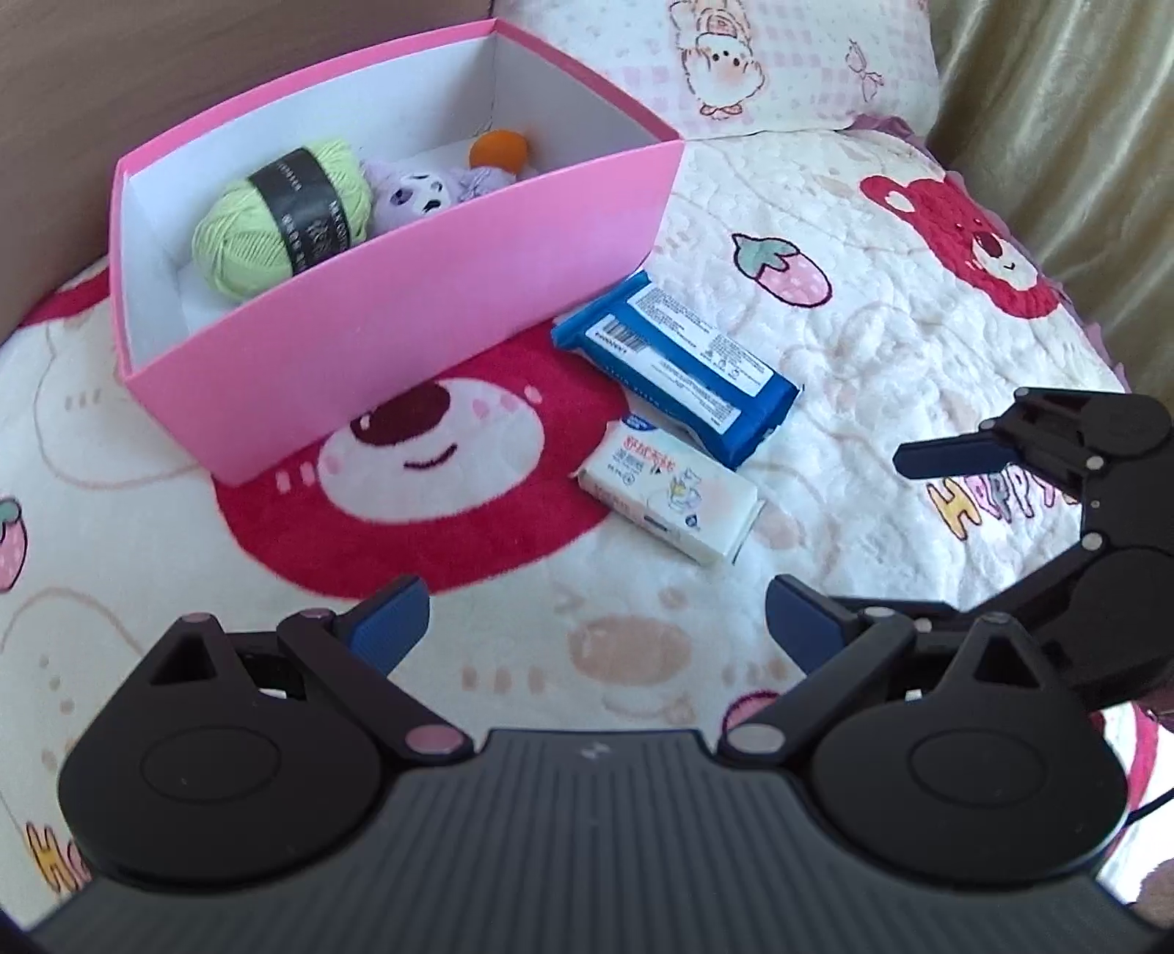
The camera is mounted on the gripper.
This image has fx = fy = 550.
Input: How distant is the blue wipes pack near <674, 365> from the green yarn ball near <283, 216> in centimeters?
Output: About 23.6 cm.
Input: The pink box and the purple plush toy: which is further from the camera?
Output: The more distant is the purple plush toy.
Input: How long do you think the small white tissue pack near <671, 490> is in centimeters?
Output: 8.2 cm end to end.
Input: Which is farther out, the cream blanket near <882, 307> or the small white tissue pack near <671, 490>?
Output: The cream blanket sits farther back.
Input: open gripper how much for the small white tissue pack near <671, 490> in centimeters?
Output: 4.7 cm, roughly.
